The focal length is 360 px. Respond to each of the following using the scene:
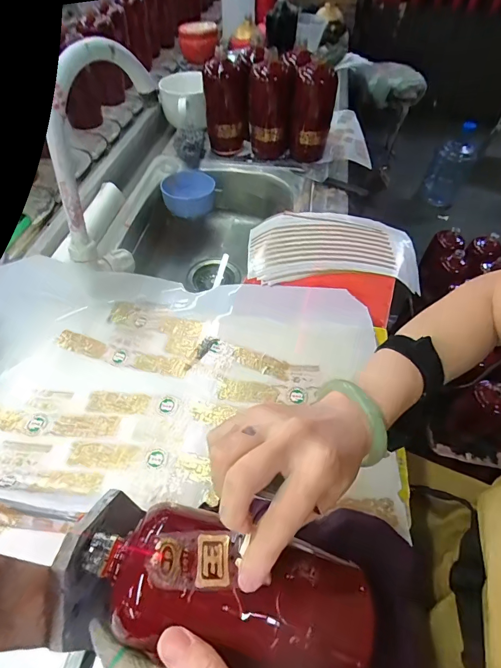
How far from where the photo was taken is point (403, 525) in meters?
0.349

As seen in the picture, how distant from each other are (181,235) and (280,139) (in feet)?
0.945

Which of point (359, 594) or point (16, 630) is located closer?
point (16, 630)

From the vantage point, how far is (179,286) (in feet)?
1.795

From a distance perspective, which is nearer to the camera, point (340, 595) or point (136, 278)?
point (340, 595)

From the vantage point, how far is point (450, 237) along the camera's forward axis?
101.2 centimetres

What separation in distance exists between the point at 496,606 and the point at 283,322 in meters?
0.358

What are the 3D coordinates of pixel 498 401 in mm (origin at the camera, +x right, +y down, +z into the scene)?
(468, 127, 687)

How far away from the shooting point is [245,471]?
8.21 inches

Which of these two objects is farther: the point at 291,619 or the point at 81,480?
the point at 81,480

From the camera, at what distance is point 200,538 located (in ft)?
0.757

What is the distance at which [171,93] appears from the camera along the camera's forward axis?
2.777ft

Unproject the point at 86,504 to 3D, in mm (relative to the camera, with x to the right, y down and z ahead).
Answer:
(-158, 164, 351)

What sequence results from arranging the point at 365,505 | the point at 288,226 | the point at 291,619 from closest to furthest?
the point at 291,619
the point at 365,505
the point at 288,226

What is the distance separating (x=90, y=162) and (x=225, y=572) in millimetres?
769

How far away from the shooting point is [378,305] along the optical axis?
526 millimetres

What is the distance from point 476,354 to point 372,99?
2181mm

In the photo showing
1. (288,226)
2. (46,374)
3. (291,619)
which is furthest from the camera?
(288,226)

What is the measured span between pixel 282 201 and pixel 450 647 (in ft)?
2.427

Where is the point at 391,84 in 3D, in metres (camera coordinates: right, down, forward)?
(0.880, -1.554, 2.266)

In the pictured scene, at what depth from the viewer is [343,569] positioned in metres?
0.267

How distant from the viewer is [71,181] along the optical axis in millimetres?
421

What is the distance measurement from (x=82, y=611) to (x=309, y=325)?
0.382 metres
